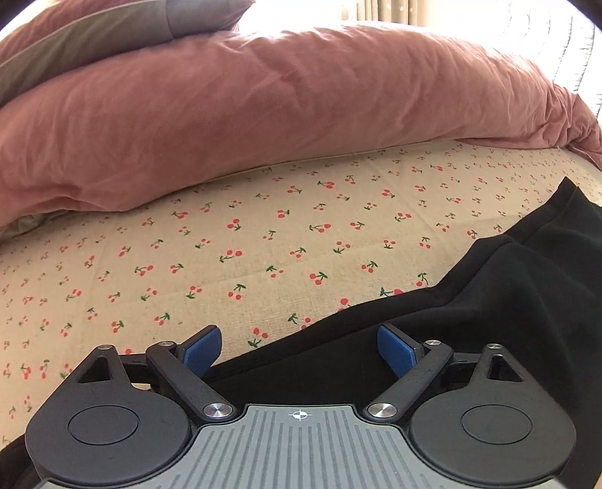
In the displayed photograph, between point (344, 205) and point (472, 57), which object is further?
point (472, 57)

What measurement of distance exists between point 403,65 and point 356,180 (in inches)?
6.46

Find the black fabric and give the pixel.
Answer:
[470, 301]

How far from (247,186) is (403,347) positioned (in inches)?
9.68

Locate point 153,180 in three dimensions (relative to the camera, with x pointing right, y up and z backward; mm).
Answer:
(-152, 82, -252)

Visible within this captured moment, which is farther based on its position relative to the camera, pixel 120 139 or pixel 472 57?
pixel 472 57

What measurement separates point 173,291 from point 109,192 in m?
0.155

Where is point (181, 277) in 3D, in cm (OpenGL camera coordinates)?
(-9.5, -1.3, -20.7)

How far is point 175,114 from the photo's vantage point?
217mm

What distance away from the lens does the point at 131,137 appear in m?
0.214

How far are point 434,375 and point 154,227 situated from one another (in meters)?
0.267

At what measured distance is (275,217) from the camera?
0.254 metres

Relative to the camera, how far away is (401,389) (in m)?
0.069

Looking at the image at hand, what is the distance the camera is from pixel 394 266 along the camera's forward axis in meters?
0.209

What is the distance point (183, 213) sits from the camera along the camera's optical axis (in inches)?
10.43

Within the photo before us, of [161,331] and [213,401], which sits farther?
[161,331]

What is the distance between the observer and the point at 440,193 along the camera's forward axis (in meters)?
0.281

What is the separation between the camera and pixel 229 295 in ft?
0.641
